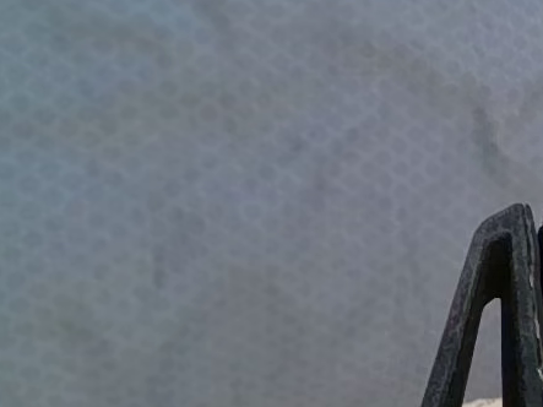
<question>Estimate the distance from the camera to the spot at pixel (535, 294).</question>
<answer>4.0 in.</answer>
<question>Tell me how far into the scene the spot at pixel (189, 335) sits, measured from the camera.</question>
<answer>11.7 in.</answer>
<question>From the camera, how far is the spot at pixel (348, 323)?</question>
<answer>12.1 in.</answer>
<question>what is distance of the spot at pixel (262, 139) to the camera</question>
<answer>11.5 in.</answer>
